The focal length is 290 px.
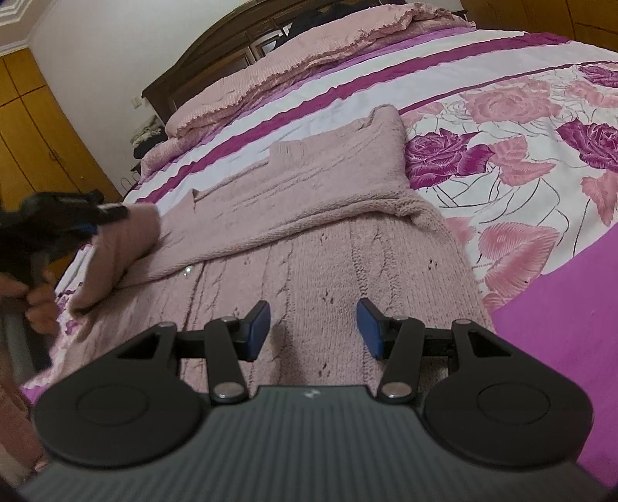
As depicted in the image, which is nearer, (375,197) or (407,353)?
(407,353)

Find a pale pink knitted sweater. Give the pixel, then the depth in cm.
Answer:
(320,216), 21.4 cm

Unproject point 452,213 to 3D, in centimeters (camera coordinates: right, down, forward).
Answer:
(8.9, -1.6, 16.8)

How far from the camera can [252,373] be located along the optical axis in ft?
0.476

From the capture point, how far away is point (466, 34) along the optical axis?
2.255 feet

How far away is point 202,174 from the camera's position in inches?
20.92

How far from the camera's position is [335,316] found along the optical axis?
152mm

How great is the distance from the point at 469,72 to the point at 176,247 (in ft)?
1.606

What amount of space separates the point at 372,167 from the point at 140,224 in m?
0.276

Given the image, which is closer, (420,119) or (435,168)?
(435,168)

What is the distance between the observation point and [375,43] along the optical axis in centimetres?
93.8

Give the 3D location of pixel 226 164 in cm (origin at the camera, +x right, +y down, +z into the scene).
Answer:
(-16.4, -13.9, 50.9)

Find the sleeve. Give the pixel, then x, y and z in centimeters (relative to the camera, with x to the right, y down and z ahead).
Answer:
(123,251), at (-22.8, 1.6, 29.1)

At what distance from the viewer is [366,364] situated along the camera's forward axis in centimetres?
12.2

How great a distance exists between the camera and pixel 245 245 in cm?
23.9

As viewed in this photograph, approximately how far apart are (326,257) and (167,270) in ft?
0.591

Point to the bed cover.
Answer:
(521, 128)

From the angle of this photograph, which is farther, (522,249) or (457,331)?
(522,249)

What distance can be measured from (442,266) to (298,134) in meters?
0.345

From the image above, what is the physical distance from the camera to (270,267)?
0.690 feet
